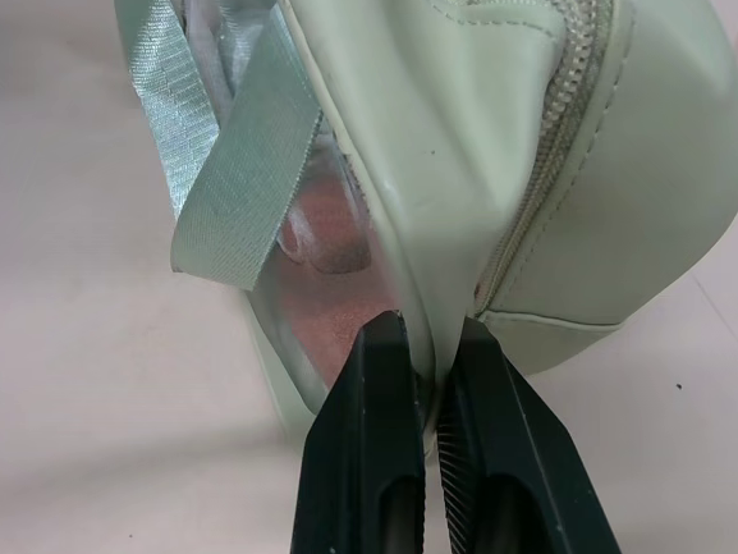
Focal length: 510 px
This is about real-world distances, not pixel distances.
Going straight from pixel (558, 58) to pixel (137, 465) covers 7 inches.
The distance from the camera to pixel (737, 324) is 10 inches.
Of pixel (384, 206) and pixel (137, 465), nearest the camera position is pixel (384, 206).
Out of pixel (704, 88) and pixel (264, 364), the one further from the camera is pixel (264, 364).
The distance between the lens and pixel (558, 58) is 3 inches.
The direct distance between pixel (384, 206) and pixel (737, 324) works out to 10 inches.
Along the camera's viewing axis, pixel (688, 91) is 3 inches out.
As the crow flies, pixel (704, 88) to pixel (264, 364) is 6 inches.
